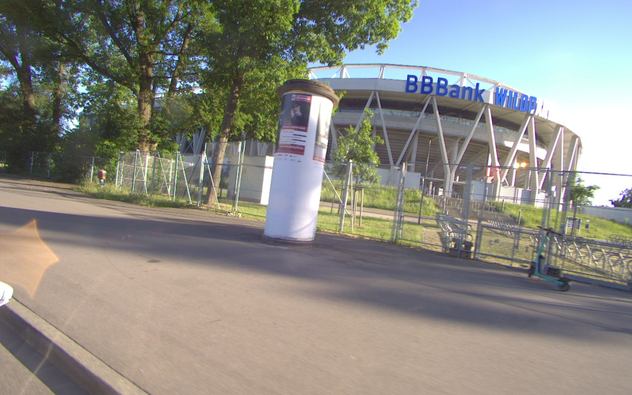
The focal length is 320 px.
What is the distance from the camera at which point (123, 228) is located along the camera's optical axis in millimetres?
8266

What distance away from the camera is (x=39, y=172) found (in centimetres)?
2725

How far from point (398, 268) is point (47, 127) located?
33.8m

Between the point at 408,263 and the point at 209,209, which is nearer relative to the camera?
the point at 408,263

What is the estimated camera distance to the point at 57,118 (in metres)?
32.2

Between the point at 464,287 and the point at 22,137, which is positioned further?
the point at 22,137

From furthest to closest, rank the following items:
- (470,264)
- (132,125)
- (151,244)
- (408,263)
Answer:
(132,125) > (470,264) > (408,263) > (151,244)

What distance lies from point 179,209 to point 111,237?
805 cm

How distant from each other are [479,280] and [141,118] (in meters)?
23.0

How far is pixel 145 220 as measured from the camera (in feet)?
33.0

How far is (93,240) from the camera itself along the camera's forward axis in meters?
6.62

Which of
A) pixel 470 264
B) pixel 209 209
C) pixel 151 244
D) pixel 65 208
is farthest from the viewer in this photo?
pixel 209 209

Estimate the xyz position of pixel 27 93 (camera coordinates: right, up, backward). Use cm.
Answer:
(-2620, 980, -2935)

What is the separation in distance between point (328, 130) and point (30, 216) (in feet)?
26.8

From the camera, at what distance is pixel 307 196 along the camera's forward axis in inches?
322

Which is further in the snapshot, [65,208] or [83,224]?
[65,208]

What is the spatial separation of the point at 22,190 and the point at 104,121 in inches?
898

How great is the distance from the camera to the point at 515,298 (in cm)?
567

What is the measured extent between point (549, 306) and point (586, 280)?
408 centimetres

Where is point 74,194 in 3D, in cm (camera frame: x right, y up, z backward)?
(-1201, 58, -1604)

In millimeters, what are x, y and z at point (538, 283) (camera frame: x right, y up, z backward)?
(4980, -1676, -7314)

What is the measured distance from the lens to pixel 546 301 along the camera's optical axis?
5.77 metres

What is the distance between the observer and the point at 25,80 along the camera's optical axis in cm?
2941
